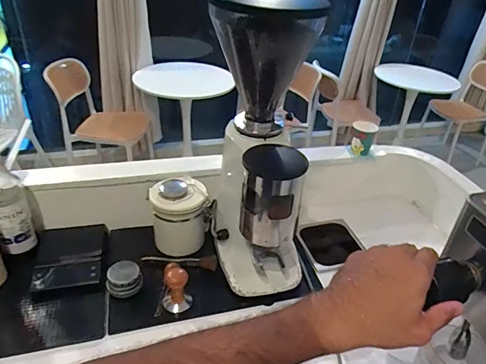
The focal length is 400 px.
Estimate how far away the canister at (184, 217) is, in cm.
92.4
